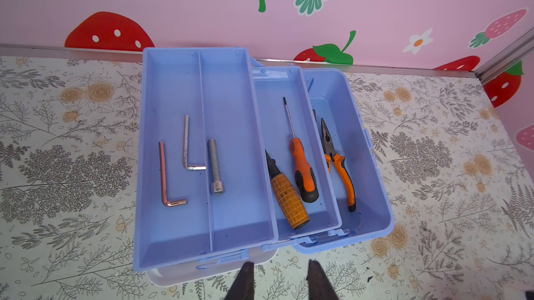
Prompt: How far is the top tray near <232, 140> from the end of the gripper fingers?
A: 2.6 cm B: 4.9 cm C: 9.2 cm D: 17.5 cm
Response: D

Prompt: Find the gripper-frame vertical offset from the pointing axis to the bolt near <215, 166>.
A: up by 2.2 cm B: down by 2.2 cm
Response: B

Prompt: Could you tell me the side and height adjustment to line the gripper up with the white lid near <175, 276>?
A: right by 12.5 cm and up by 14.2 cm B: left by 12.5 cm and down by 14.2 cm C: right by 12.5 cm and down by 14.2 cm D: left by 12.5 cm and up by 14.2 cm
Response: B

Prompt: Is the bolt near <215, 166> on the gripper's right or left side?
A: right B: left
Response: B

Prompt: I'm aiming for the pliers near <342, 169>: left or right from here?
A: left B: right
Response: B

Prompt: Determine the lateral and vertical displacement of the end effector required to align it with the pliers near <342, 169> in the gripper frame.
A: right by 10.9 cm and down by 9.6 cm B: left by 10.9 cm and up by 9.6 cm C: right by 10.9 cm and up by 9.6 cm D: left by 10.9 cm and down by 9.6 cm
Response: A

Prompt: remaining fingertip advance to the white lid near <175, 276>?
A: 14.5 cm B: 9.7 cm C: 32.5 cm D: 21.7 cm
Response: B

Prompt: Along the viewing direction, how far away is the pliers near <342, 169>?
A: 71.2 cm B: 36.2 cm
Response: B

